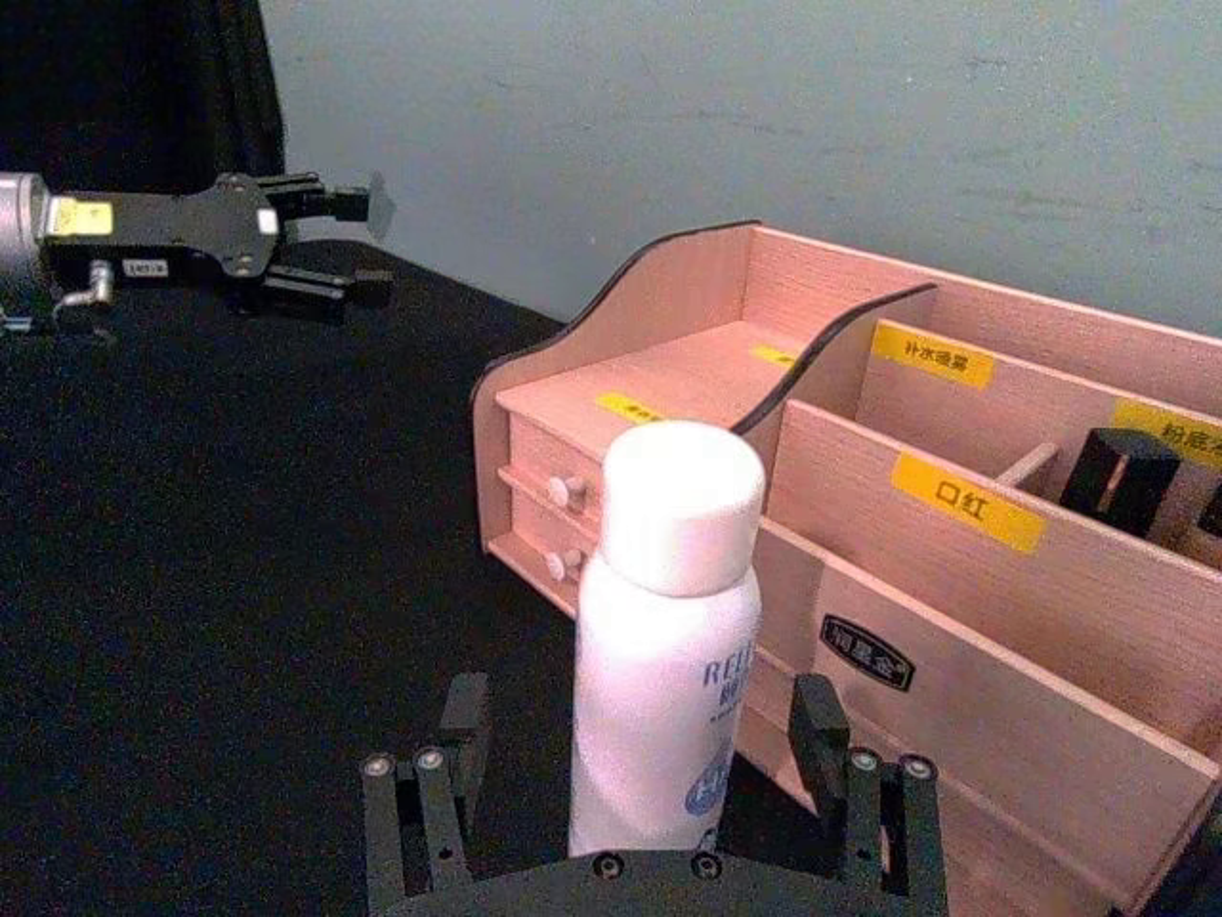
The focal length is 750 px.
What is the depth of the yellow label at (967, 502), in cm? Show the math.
True span ≈ 4.9 cm
Edges: (896, 466), (1039, 538)
Span in pixels = sqrt((1039 - 896)^2 + (538 - 466)^2) = 160 px
Depth = focal length * true span / span in pixels = 750 * 4.9 / 160 = 23.0 cm
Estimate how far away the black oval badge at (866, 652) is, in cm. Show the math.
True span ≈ 2.9 cm
Edges: (823, 626), (912, 680)
Span in pixels = sqrt((912 - 823)^2 + (680 - 626)^2) = 104 px
Depth = focal length * true span / span in pixels = 750 * 2.9 / 104 = 20.9 cm
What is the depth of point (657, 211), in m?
0.553
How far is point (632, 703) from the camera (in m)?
0.173
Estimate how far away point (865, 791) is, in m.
0.130
